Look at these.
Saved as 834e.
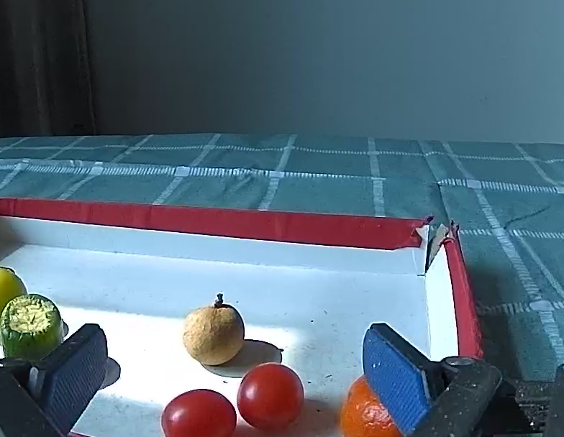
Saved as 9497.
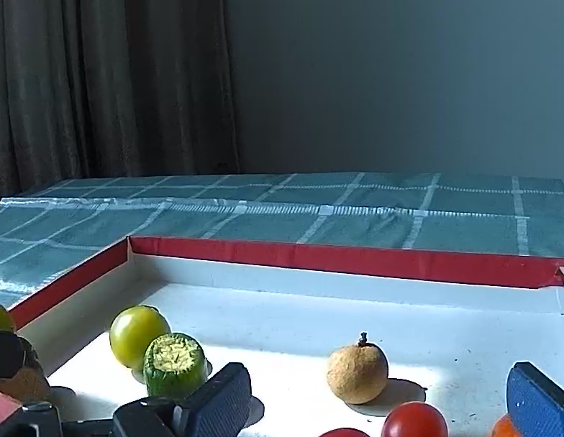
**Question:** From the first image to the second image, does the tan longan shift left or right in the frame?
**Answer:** Right

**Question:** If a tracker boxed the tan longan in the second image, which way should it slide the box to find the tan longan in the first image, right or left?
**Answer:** Left

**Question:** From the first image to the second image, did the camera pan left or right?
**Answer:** Left

